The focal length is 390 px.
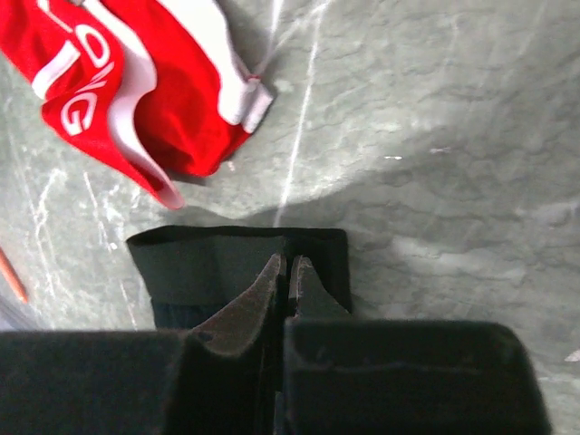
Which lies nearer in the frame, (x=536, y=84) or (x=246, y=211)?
(x=536, y=84)

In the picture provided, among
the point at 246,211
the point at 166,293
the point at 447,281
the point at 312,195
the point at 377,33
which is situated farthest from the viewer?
the point at 166,293

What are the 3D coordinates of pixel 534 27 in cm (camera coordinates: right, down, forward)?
(6.5, -5.1, 10.0)

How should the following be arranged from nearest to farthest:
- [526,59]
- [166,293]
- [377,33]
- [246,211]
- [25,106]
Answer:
[526,59], [377,33], [246,211], [166,293], [25,106]

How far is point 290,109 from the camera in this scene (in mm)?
160

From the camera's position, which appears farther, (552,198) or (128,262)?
(128,262)

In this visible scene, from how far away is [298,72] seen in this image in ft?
0.495

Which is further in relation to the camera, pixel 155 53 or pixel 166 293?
pixel 166 293

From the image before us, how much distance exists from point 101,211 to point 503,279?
0.939 feet

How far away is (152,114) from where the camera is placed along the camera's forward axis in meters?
0.185

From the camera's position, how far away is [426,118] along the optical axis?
0.128 metres

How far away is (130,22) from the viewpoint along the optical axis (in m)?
0.186

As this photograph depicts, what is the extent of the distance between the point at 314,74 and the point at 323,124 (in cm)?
1.9

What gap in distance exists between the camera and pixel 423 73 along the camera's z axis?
12.3cm

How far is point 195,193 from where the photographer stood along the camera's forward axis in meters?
0.226

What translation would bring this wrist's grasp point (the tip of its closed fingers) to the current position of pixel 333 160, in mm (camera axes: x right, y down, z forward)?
(16, -41, 8)

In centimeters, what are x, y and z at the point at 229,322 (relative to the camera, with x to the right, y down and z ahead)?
(-1.3, 2.2, 8.5)

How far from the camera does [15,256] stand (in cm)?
53.8

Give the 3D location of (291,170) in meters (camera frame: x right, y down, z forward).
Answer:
(0.001, -0.021, 0.174)

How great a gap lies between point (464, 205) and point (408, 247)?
0.097 feet

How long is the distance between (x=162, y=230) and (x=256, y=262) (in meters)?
0.086

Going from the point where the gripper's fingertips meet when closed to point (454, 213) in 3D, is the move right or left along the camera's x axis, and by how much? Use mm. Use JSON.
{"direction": "right", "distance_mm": 56}

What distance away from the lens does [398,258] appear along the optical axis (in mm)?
158

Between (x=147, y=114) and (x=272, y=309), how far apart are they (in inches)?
5.12

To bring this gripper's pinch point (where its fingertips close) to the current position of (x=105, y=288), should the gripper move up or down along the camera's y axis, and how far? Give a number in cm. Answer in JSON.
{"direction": "down", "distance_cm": 4.9}

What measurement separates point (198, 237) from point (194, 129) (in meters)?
0.064

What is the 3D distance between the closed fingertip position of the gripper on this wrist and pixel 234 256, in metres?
0.062
